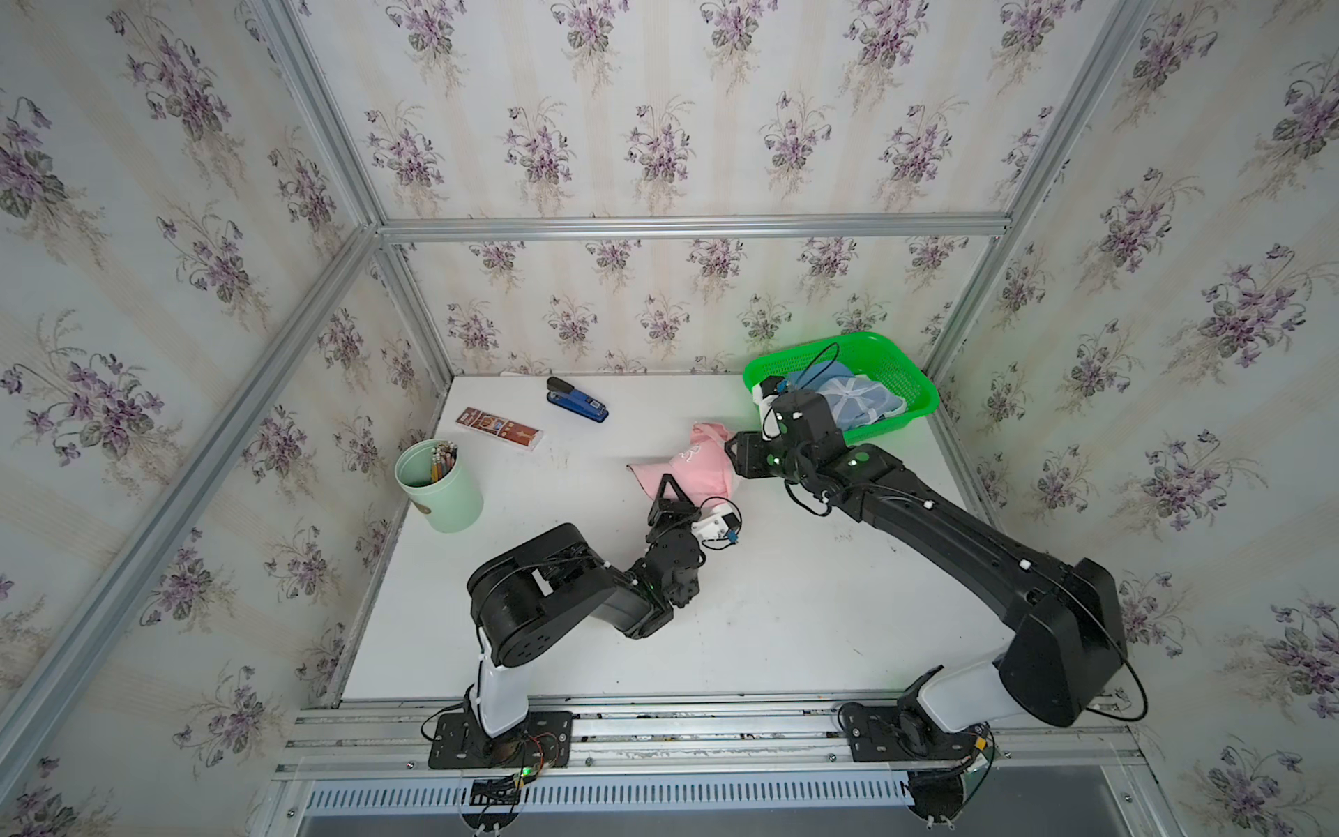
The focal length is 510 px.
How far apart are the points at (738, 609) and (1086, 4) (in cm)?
105.3
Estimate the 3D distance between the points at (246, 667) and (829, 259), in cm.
118.3
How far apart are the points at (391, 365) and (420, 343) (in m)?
0.111
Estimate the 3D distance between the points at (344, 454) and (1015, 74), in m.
1.274
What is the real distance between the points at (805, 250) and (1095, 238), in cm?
47.1
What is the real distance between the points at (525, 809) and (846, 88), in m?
1.177
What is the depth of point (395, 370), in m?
1.061
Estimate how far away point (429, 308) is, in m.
1.117
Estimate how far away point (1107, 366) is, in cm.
81.6
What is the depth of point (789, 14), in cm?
75.5
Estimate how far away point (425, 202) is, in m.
0.948
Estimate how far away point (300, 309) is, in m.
0.769
